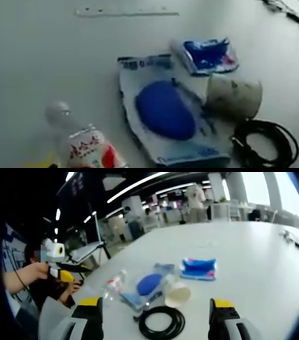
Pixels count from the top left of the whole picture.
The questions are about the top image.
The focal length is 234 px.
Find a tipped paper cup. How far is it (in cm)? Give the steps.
Position in the image: (237, 94)
Opposite edges: (206, 95), (260, 103)
Size in the image = sqrt((260 - 206)^2 + (103 - 95)^2) = 55 px
Real size ≈ 8.3 cm
Depth = focal length * real size / size in the image = 234 * 8.3 / 55 = 35.3 cm
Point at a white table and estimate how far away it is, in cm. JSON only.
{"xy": [6, 73], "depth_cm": 28.9}
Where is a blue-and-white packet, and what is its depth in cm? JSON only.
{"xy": [206, 56], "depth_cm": 48.0}
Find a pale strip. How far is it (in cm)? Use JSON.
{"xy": [127, 12], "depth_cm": 57.3}
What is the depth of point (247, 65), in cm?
53.5
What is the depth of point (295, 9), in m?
1.374
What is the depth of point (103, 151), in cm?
19.9
